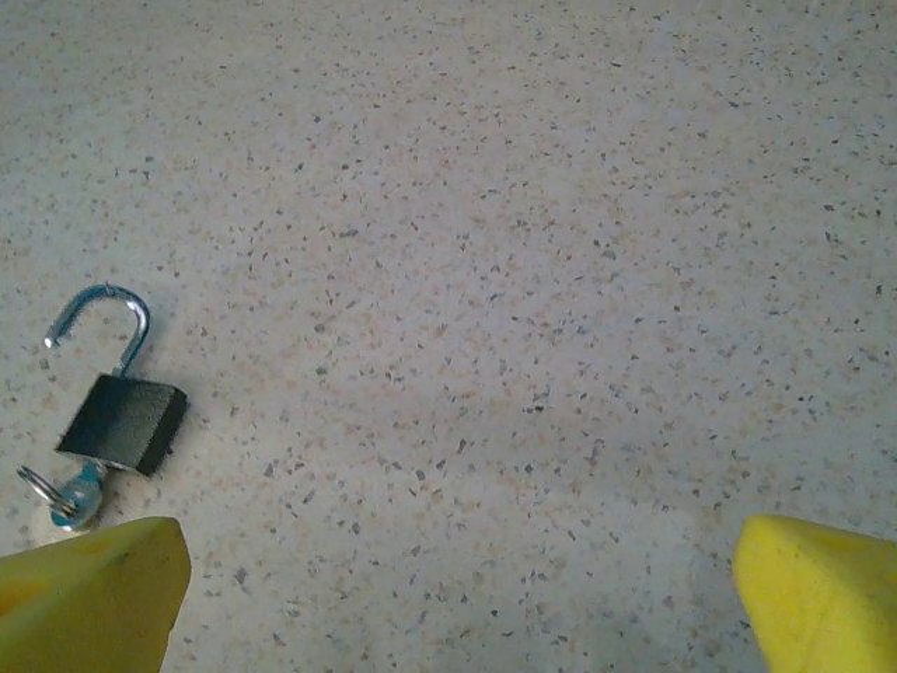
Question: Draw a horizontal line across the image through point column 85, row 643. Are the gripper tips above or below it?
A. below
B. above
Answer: B

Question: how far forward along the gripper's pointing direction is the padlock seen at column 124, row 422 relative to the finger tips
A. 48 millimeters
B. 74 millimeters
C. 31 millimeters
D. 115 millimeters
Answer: B

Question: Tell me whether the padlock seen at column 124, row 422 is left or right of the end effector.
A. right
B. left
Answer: B

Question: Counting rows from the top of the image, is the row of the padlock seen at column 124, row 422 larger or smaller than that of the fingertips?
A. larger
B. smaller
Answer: B

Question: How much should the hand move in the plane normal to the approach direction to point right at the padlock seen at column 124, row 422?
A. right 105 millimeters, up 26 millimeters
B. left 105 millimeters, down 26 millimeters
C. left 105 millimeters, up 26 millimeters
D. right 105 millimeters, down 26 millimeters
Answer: B

